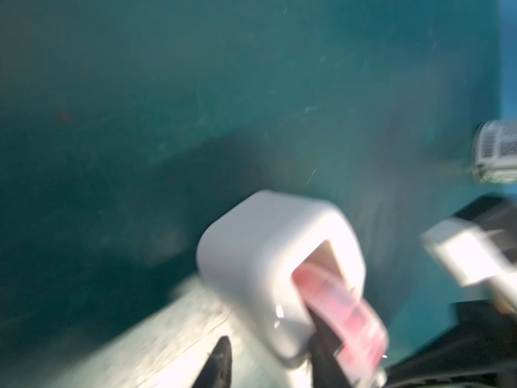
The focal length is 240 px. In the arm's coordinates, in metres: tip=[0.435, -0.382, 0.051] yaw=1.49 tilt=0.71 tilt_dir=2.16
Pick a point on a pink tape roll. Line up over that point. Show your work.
Pink tape roll: pixel (347, 315)
Where the gripper would land: (272, 325)
Gap right in the picture ≈ 0.026 m
Gap up in the picture ≈ 0.003 m
Picture right, in the arm's axes = (cos(yaw), sin(yaw)) = (cos(1.49), sin(1.49)) = (0.081, 0.997)
Picture up, in the arm's axes = (-sin(yaw), cos(yaw)) = (-0.997, 0.081)
Move = gap right * picture right + gap up * picture up = 0.026 * (0.081, 0.997) + 0.003 * (-0.997, 0.081) = (-0.001, 0.026) m
New position = tip + move = (0.435, -0.382) + (-0.001, 0.026) = (0.434, -0.356) m
Length of the move = sqrt((-0.001)^2 + 0.026^2) = 0.026 m
Lined up already (within 0.02 m)? 0.026 >= 0.02, so no
